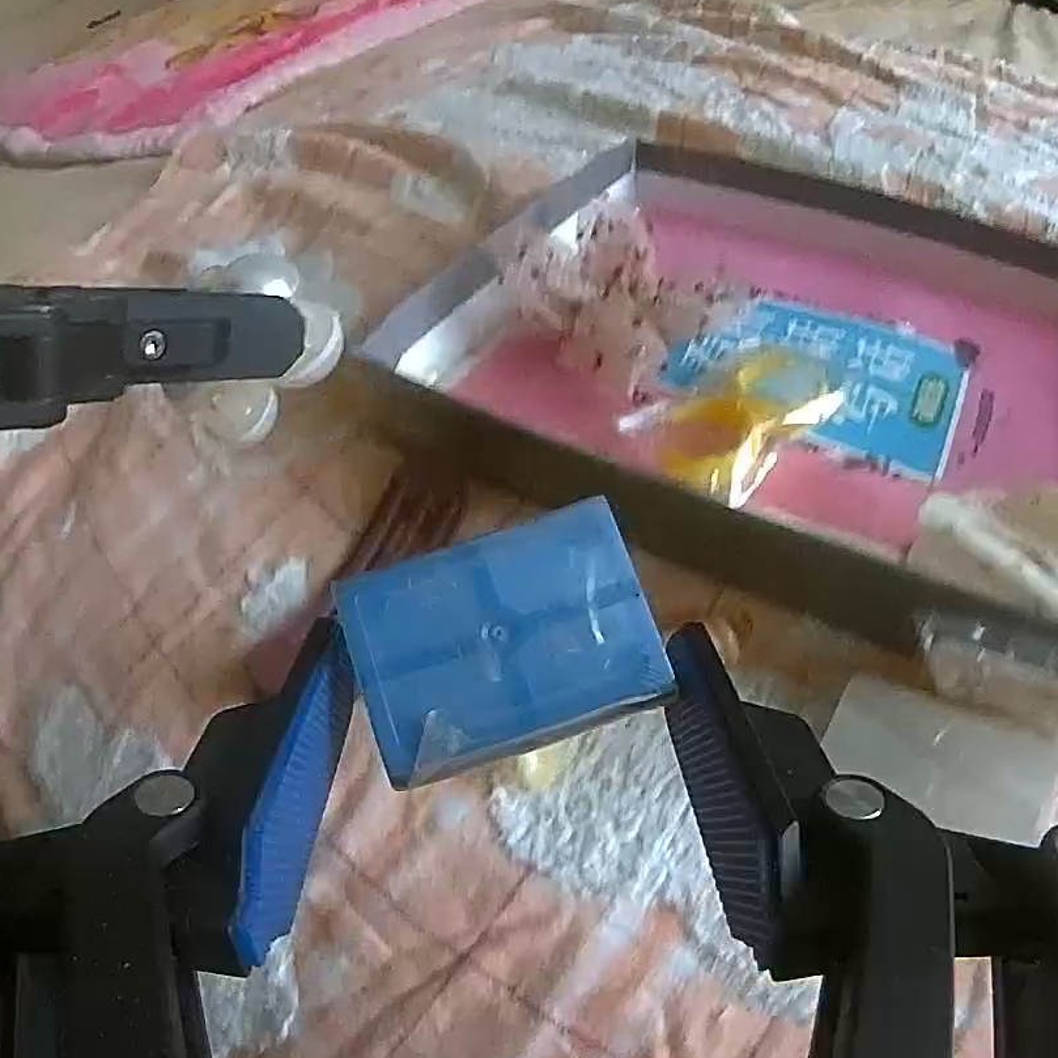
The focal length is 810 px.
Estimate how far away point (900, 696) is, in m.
0.20
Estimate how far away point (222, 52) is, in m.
0.76
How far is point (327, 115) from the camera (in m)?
0.61
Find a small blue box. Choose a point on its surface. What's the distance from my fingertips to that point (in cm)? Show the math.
Where the fingertips would meet: at (515, 664), depth ~ 12.9 cm
Small blue box: at (504, 644), depth ~ 10.4 cm
Ahead = object depth - fingertip depth = 10.4 - 12.9 = -2.5 cm
Right of the fingertips ~ -0.2 cm
Down from the fingertips ~ -1.0 cm
Total distance = sqrt(ahead**2 + right**2 + down**2) = sqrt((-2.5)**2 + (-0.2)**2 + (-1.0)**2) = 2.7 cm
